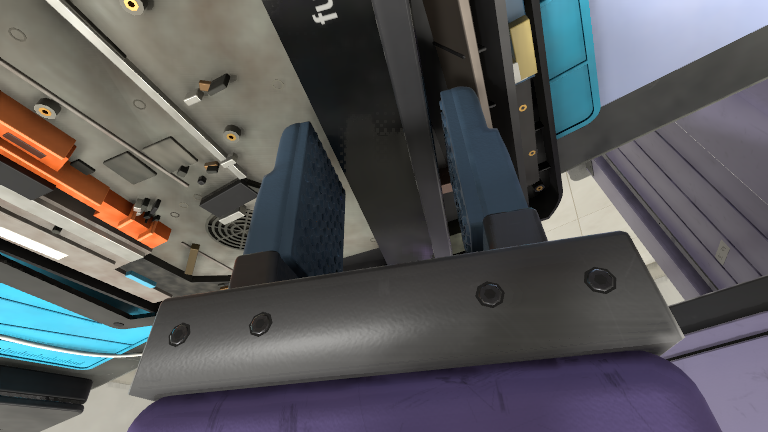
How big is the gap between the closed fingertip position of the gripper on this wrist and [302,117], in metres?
0.034

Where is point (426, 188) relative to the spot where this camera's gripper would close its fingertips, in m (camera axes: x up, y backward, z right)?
(-0.014, -0.007, 0.015)

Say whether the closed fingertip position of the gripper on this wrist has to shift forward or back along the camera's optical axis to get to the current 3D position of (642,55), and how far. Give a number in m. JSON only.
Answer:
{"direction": "forward", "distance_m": 0.028}

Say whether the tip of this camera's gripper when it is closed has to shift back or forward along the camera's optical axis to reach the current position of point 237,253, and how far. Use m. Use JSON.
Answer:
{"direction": "forward", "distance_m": 0.073}

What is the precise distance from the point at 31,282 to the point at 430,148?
0.719ft

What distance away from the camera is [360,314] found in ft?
0.214

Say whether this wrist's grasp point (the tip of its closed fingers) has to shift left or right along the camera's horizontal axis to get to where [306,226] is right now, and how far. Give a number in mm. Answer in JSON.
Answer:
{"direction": "left", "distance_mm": 22}

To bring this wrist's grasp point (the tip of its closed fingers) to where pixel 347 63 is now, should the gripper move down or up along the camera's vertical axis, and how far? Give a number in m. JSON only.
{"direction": "up", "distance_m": 0.017}

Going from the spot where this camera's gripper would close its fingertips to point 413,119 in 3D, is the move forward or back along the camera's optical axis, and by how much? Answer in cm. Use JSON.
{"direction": "back", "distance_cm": 1.9}

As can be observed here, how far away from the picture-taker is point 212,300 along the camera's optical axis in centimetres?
7.5

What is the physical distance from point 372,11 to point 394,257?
11.8 centimetres

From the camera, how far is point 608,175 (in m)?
0.889

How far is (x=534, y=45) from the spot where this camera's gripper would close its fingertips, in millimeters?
67

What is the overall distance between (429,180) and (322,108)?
0.155 feet

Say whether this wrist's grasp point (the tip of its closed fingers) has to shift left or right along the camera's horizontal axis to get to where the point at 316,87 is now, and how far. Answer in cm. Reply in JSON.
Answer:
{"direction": "left", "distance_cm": 2.0}

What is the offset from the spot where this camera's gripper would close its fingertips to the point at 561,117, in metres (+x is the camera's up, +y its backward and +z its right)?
(0.023, -0.044, 0.085)

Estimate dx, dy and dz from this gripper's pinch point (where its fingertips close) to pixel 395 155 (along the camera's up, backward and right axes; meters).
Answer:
(-0.003, 0.004, 0.003)

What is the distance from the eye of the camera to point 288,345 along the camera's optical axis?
6.5 cm

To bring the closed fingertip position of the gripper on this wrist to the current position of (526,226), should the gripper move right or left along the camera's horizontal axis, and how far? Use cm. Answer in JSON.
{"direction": "right", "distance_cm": 2.9}

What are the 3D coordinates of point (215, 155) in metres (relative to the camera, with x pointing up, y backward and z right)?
(0.024, -0.142, -0.067)
